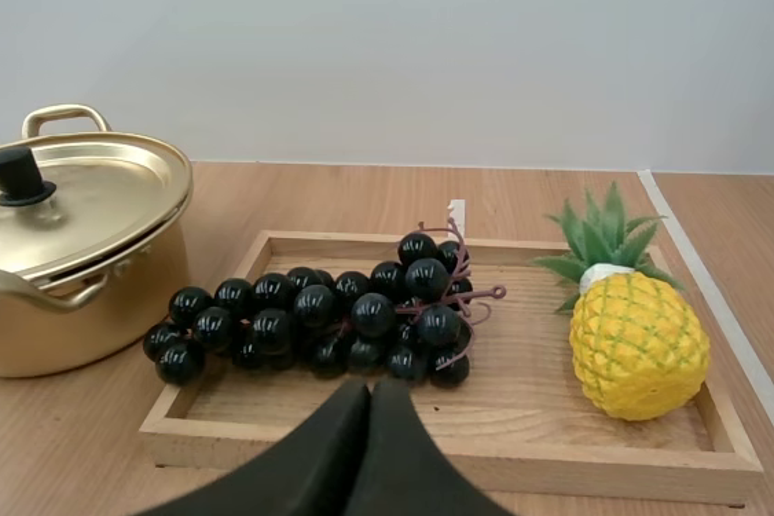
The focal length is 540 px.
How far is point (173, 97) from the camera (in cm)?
46.2
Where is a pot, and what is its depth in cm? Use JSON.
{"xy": [90, 267], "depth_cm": 25.2}
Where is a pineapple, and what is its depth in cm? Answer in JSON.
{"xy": [639, 343], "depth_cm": 22.0}
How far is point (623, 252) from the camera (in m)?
0.275
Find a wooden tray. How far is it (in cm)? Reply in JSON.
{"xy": [520, 430], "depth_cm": 24.8}
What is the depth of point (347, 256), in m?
0.354
